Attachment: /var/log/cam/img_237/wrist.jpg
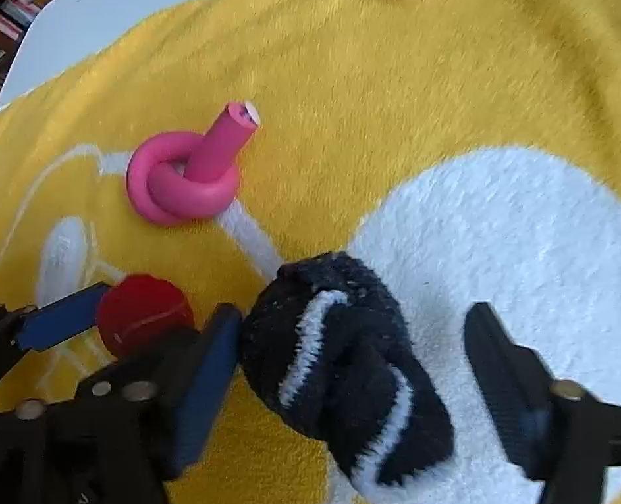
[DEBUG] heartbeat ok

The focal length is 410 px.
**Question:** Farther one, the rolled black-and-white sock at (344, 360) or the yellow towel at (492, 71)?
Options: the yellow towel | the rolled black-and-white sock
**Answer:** the yellow towel

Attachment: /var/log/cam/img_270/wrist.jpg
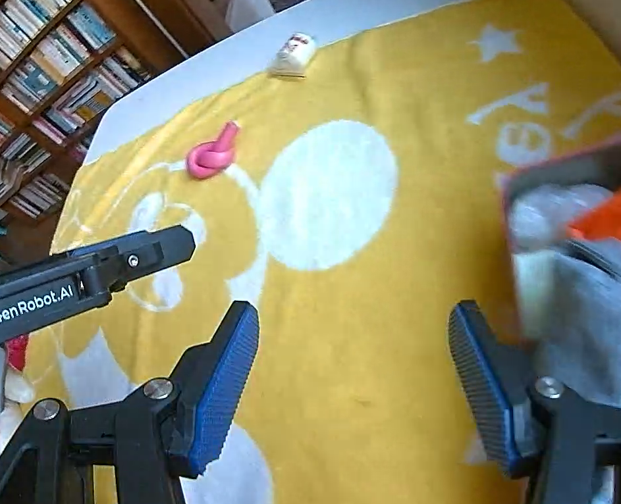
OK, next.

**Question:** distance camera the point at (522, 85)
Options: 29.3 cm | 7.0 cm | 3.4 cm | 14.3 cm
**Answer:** 29.3 cm

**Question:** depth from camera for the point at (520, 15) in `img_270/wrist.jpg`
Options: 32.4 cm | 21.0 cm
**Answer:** 32.4 cm

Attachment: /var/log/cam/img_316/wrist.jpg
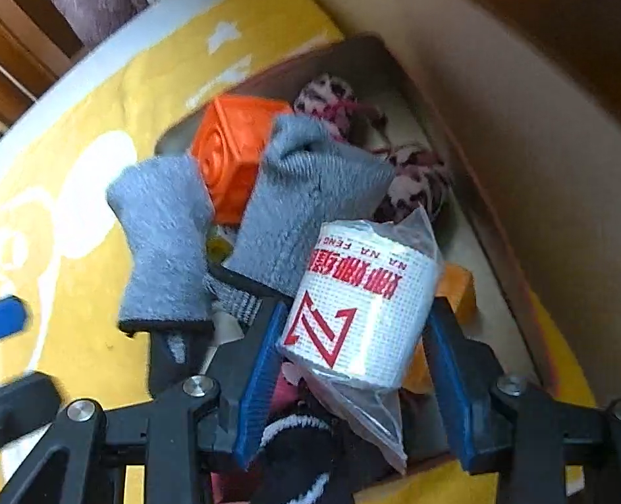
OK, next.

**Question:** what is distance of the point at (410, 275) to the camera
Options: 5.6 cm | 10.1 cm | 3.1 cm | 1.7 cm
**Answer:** 10.1 cm

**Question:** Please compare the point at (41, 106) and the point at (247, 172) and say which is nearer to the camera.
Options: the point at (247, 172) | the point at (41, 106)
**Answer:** the point at (247, 172)

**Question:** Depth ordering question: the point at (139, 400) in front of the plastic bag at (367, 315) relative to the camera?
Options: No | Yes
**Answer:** No

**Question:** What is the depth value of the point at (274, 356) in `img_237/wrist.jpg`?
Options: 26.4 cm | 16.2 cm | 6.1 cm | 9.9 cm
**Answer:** 9.9 cm

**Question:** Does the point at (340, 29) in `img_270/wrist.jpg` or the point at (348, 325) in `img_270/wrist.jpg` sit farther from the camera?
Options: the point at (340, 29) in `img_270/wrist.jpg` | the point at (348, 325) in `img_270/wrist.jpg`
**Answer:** the point at (340, 29) in `img_270/wrist.jpg`

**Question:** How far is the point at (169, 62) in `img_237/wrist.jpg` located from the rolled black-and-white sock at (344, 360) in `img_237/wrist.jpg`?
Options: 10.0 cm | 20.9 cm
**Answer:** 20.9 cm

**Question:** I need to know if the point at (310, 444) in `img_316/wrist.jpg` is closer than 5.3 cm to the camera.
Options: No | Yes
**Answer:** No

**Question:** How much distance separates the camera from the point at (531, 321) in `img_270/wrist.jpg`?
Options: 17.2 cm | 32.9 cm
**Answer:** 17.2 cm

